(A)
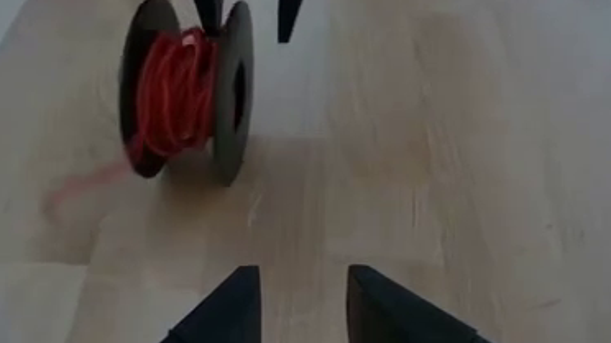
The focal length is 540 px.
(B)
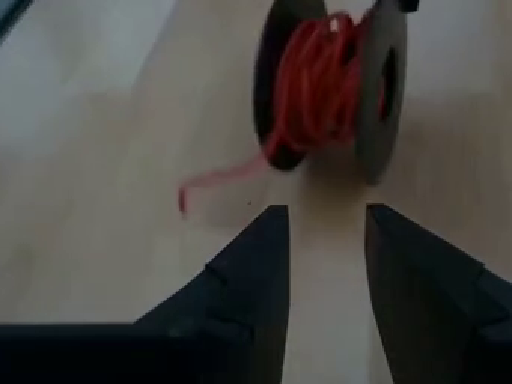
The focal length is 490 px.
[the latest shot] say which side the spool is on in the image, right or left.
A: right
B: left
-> A
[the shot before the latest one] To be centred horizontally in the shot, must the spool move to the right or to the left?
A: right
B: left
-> A
